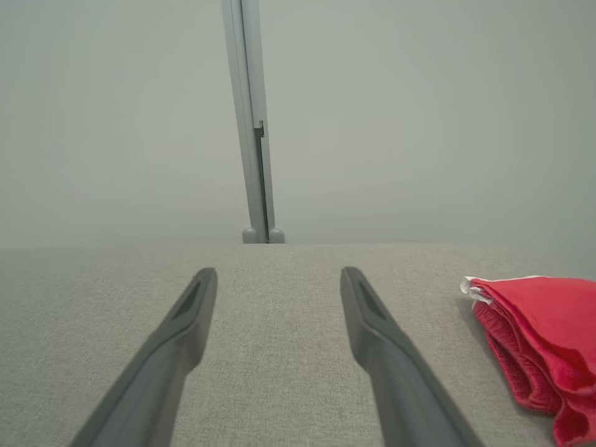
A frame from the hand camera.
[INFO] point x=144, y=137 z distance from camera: 72.2 cm.
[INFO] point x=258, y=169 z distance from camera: 75.4 cm.
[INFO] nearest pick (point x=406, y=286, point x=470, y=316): Point x=470, y=316.
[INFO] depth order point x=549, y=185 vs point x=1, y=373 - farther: Point x=549, y=185.
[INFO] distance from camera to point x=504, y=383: 24.2 cm.
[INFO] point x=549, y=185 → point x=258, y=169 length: 65.2 cm.
